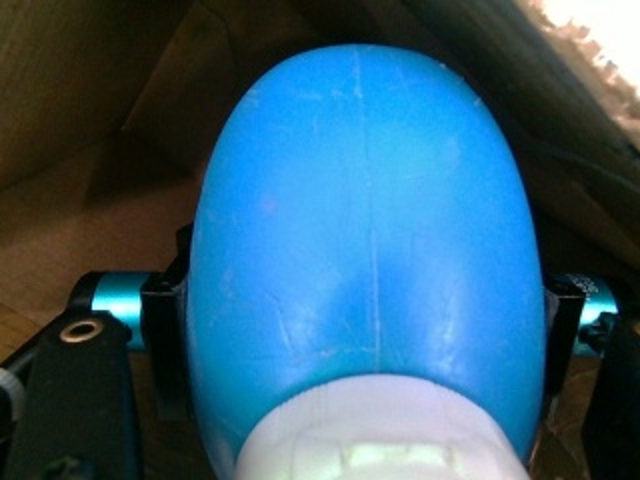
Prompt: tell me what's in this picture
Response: a close-up of a smooth, rounded blue plastic container with a white part at the bottom, held between two black gripper fingers with shiny teal parts, against brown cardboard-like surfaces.

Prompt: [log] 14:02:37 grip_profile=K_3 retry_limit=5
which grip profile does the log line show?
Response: the grip profile is K_3.

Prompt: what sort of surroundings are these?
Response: it looks like the inside of a brown cardboard box or something similar.

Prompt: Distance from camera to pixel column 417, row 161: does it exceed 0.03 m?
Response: Yes

